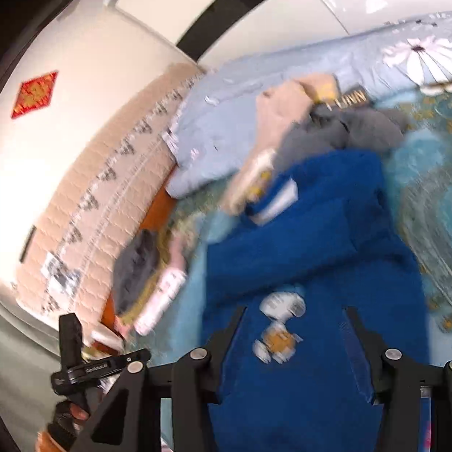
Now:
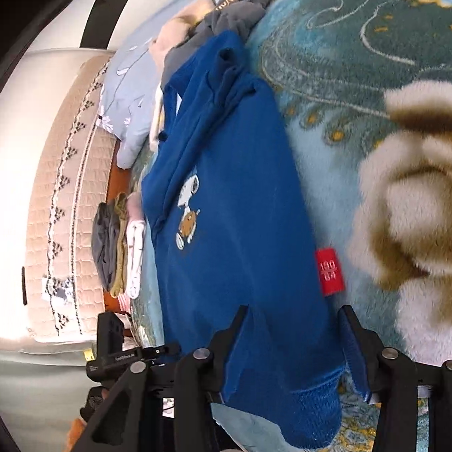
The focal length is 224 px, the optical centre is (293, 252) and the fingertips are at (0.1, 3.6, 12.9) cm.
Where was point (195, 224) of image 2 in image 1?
[292, 349]
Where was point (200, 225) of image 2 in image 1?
[298, 354]
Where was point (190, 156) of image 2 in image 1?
[302, 275]
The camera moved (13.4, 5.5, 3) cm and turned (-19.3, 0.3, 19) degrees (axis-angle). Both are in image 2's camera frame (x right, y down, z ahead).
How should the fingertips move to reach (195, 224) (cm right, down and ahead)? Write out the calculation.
Same point in image 1: (292, 349)
Lens distortion: too large to triangulate
Estimated depth ≈ 23.4 cm
Right of the camera ≈ -11.1 cm
Down from the camera ≈ -3.2 cm
From the fingertips = (right, down, depth) - fingertips = (-11.1, -3.2, 23.4) - (0.1, 3.6, 12.9) = (-11.2, -6.8, 10.5) cm
Between the fingers? no
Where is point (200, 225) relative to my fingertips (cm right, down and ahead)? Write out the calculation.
Same point in image 1: (298, 354)
Lens distortion: too large to triangulate
Estimated depth ≈ 22.4 cm
Right of the camera ≈ -10.0 cm
Down from the camera ≈ -2.8 cm
From the fingertips = (right, down, depth) - fingertips = (-10.0, -2.8, 22.4) - (0.1, 3.6, 12.9) = (-10.1, -6.4, 9.5) cm
Between the fingers? no
